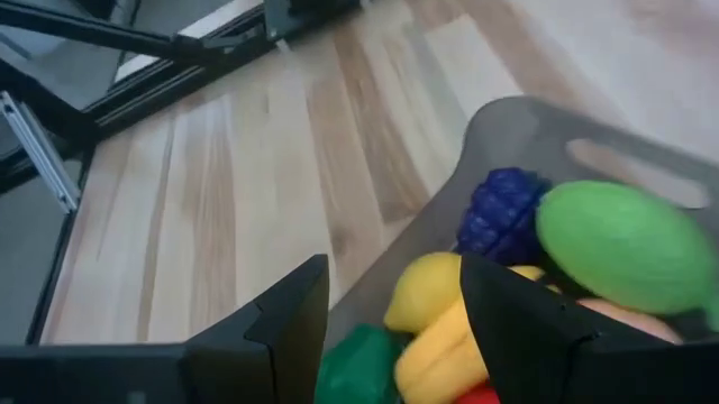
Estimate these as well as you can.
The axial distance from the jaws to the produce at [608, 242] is 3cm.
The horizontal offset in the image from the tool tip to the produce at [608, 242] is 9cm to the right.
